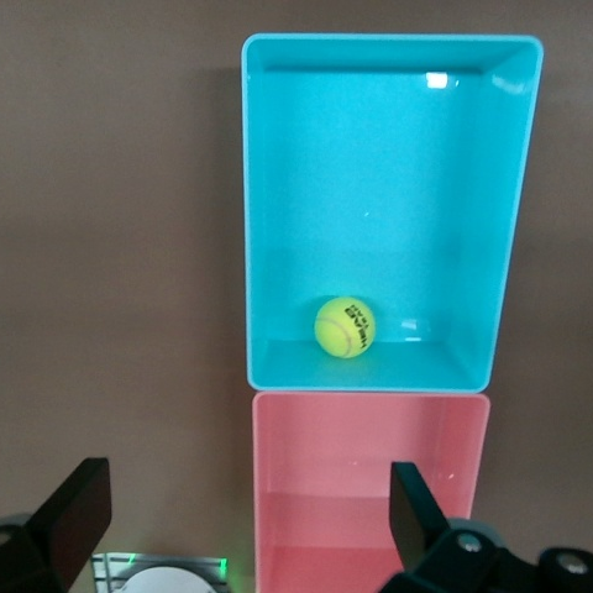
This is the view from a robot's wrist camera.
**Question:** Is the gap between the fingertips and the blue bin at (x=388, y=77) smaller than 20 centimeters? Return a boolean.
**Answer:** False

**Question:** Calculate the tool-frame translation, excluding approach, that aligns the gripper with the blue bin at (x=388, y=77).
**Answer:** Right by 11.7 centimeters, up by 24.4 centimeters

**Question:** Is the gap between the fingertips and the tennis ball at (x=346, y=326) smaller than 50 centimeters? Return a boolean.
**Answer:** True

